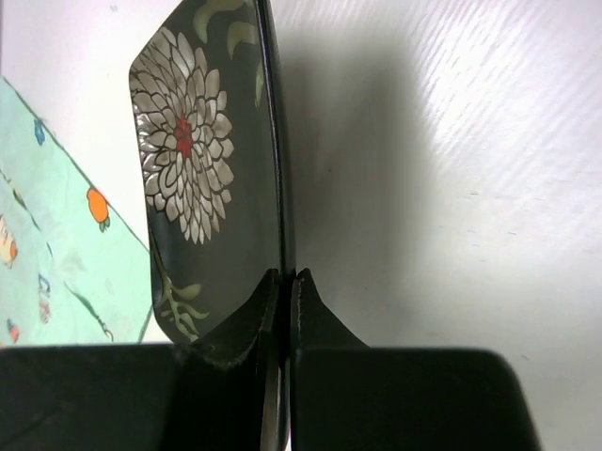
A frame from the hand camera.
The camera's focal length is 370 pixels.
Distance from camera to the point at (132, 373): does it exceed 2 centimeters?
yes
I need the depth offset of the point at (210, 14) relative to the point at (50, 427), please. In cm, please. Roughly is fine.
~13 centimeters
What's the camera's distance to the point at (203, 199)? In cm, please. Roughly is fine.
~21 centimeters
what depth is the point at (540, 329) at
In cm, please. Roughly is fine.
~15 centimeters
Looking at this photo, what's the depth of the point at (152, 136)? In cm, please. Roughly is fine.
~23 centimeters
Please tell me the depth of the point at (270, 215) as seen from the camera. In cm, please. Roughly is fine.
~17 centimeters
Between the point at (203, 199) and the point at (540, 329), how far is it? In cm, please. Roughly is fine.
~17 centimeters
